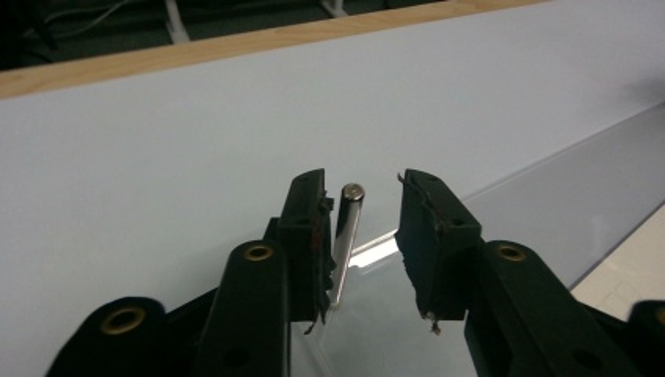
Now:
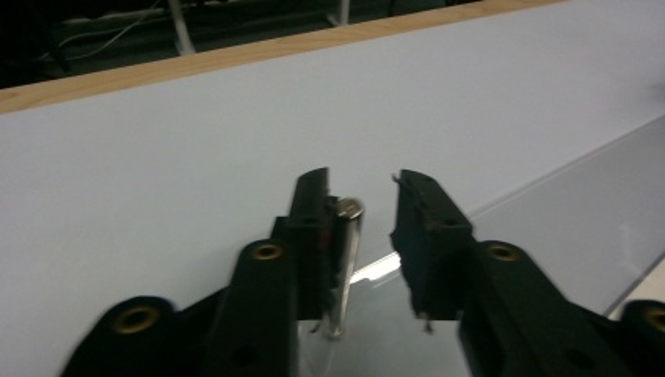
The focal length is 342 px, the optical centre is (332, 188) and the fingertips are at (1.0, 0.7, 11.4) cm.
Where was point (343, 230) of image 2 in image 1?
[347, 210]
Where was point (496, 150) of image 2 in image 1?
[485, 142]
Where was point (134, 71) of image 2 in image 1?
[133, 57]
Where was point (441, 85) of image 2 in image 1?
[435, 80]
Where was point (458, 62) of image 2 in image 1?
[452, 58]
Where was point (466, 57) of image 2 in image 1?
[459, 53]
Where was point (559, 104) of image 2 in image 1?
[546, 101]
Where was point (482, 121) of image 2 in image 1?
[473, 115]
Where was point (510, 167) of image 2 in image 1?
[498, 159]
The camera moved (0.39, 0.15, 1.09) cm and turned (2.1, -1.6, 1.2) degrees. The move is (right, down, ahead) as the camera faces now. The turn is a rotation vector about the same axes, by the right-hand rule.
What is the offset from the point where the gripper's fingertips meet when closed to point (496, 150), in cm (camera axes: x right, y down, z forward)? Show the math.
Match in image 1: (485, 142)
Lens distortion: small
With the camera's turn undone = (485, 142) rotated by (-2.1, 1.6, -1.2) degrees = (495, 151)
Disparity in x = 495 - 496 = -1 px, too small to triangulate
Depth ≈ 19.7 cm
Right of the camera = (x - centre x) * depth / focal length = (496 - 332) * 19.7 / 342 = 9.4 cm
Down from the camera = (y - centre y) * depth / focal length = (150 - 188) * 19.7 / 342 = -2.2 cm
From the fingertips = (right, down, depth) - fingertips = (9.4, -2.2, 19.7) - (1.0, 0.7, 11.4) = (8.4, -2.9, 8.3) cm
Between the fingers? no
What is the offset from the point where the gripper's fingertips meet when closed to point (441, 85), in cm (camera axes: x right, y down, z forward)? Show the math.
Match in image 1: (435, 80)
Lens distortion: small
With the camera's turn undone = (435, 80) rotated by (-2.1, 1.6, -1.2) degrees = (442, 91)
Disparity in y = 91 - 85 = 6 px, too small to triangulate
Depth ≈ 24.1 cm
Right of the camera = (x - centre x) * depth / focal length = (441 - 332) * 24.1 / 342 = 7.7 cm
Down from the camera = (y - centre y) * depth / focal length = (85 - 188) * 24.1 / 342 = -7.3 cm
From the fingertips = (right, down, depth) - fingertips = (7.7, -7.3, 24.1) - (1.0, 0.7, 11.4) = (6.7, -8.0, 12.7) cm
Between the fingers? no
